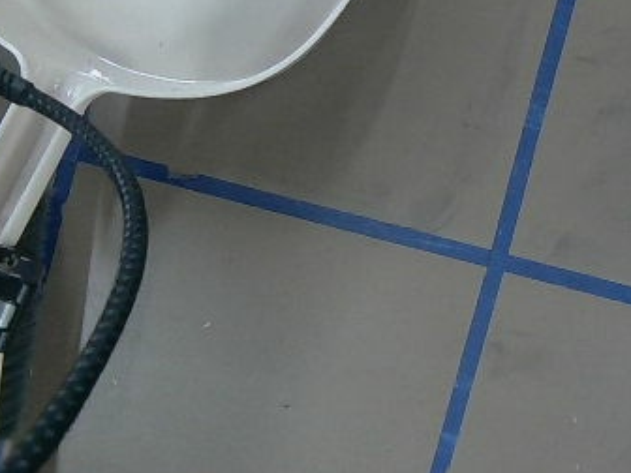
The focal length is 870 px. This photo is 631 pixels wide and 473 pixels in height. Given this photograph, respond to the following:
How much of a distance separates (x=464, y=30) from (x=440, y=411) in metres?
0.213

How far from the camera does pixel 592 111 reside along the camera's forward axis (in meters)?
0.463

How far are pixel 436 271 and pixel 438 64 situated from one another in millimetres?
115

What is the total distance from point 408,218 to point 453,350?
0.256ft

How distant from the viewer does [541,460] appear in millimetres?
486

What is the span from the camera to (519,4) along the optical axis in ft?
1.511

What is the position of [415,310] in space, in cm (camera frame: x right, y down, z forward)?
(5.6, 4.1, 48.5)

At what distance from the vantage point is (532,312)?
0.478m

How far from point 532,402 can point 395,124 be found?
0.570 ft

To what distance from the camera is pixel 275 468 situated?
1.650ft

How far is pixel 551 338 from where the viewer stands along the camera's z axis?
1.570ft

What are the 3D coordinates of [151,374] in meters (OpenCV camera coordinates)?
(-0.091, 0.077, 0.504)

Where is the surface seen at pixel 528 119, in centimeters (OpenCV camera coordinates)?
(11.7, -6.5, 46.7)

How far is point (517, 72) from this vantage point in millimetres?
465

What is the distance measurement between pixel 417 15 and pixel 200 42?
0.395 feet

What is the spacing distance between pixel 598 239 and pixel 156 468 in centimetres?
27.9

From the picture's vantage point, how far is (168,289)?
49.8 centimetres

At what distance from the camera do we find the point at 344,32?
18.60 inches

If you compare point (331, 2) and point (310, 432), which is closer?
point (331, 2)
